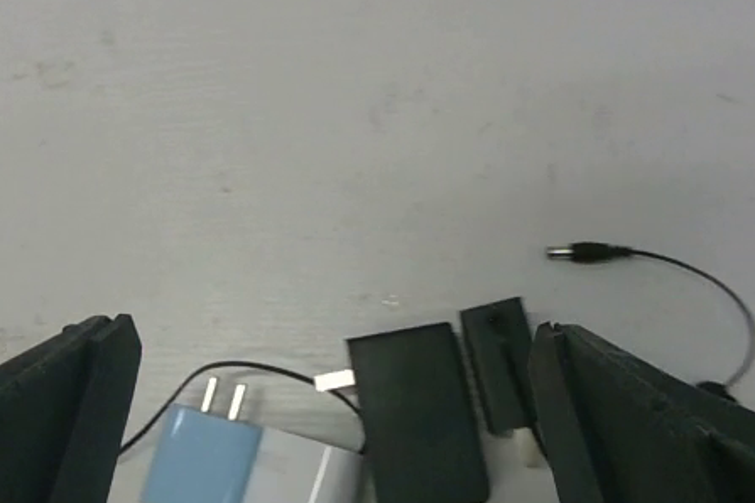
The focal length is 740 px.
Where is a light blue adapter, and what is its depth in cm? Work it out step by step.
Pixel: (244, 471)
Edges: (161, 437), (252, 465)
Size in the image = √((252 - 161)² + (465 - 437)²) = 95 px
Physical size ≈ 4.1 cm
Distance = focal length · physical size / size in the image = 740 · 4.1 / 95 = 31.9 cm
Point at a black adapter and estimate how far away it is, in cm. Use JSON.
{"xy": [418, 419], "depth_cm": 28.4}
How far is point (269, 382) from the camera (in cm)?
32.8
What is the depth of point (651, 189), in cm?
32.4
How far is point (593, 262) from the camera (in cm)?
31.9
